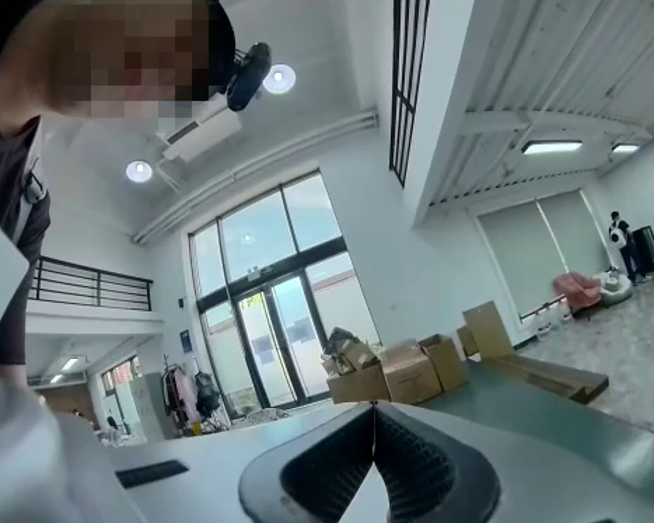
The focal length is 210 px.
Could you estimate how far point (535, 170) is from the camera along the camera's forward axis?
269.3 cm

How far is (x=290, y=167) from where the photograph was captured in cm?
434.4

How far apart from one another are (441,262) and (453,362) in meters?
1.77

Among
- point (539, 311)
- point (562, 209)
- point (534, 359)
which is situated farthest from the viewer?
point (562, 209)

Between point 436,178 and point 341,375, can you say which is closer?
point 436,178

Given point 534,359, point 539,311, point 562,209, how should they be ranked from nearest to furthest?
point 534,359
point 539,311
point 562,209

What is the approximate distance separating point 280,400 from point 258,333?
4.437ft

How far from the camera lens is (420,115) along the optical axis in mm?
1788

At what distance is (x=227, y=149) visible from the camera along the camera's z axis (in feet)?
15.42

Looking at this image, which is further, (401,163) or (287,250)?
(287,250)

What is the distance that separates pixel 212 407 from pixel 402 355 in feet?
10.95

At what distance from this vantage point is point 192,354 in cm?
386.5

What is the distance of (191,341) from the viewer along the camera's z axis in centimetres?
394.7

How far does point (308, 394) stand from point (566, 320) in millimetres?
4776

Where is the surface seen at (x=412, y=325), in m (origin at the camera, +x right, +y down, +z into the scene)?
(1.330, 1.000, 3.037)

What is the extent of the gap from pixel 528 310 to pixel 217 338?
19.836 ft

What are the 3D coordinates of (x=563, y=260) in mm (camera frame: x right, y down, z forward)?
(4458, -261, 2577)

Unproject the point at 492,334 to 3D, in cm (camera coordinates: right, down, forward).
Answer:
(250.3, 105.3, 248.5)

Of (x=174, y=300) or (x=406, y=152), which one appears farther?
(x=174, y=300)

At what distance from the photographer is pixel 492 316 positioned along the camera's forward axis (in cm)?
258.8

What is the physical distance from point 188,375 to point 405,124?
18.091 ft

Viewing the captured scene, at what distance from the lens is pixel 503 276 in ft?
9.07

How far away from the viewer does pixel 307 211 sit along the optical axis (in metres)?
4.34
